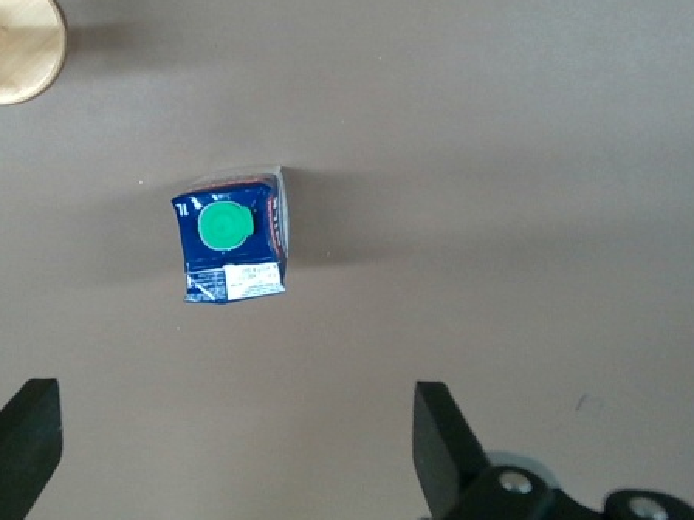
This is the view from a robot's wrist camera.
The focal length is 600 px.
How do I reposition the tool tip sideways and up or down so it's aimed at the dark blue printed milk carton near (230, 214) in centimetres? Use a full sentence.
The lateral and vertical move bringing the gripper in line with the dark blue printed milk carton near (230, 214) is 1.9cm to the left and 2.6cm up.
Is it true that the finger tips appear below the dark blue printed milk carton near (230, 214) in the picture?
Yes.
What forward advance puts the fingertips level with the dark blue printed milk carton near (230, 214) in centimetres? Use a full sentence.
In the pointing direction, the distance still to close between the jaws and the dark blue printed milk carton near (230, 214) is 23.4cm.
